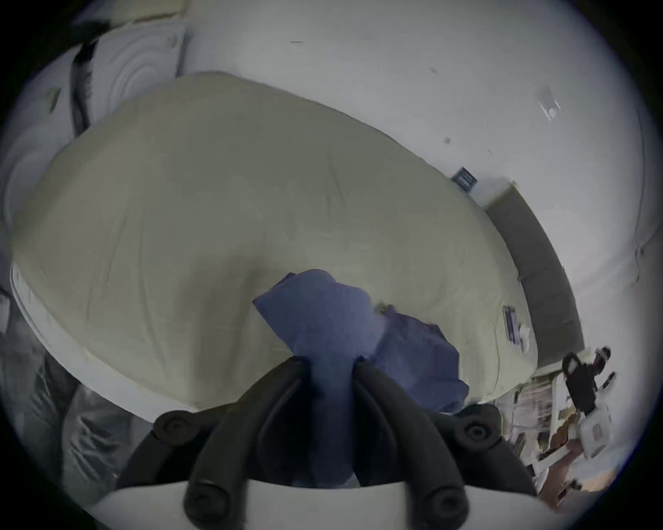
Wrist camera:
Would the spot at (405,126) be farther from the viewpoint than the spot at (433,295)?
Yes.

Would the spot at (375,216) be farther from the viewpoint than the spot at (284,182)?
Yes.

I need to know: is the spot at (376,247) over 9 inches from the camera?
Yes.

Quick one: depth of the spot at (461,355)? Round it.
~14 inches.

I'm wondering how far the spot at (461,355) is from the spot at (433,295). Round it.
~6 inches.

What's the depth of the spot at (419,316) in this frame? Round it.
~14 inches.

